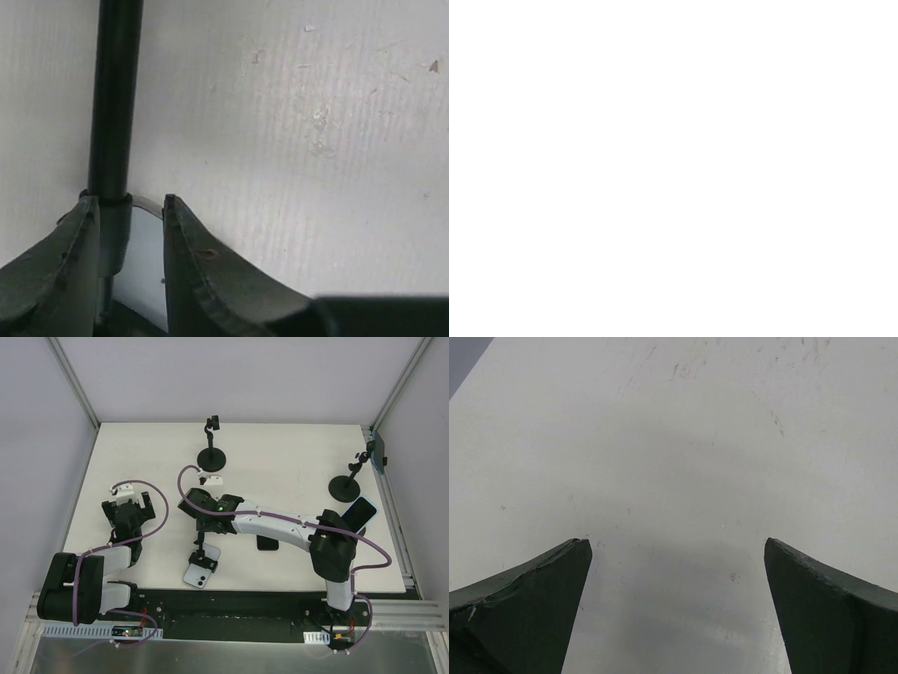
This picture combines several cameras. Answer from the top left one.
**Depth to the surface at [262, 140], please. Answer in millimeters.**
In this image, the depth of the surface at [262, 140] is roughly 238mm.

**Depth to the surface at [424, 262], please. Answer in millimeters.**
In this image, the depth of the surface at [424, 262] is roughly 257mm.

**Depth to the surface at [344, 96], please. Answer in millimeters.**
In this image, the depth of the surface at [344, 96] is roughly 235mm.

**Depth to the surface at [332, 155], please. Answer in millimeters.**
In this image, the depth of the surface at [332, 155] is roughly 242mm.

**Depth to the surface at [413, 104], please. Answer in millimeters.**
In this image, the depth of the surface at [413, 104] is roughly 237mm.

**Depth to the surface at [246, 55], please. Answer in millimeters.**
In this image, the depth of the surface at [246, 55] is roughly 228mm.

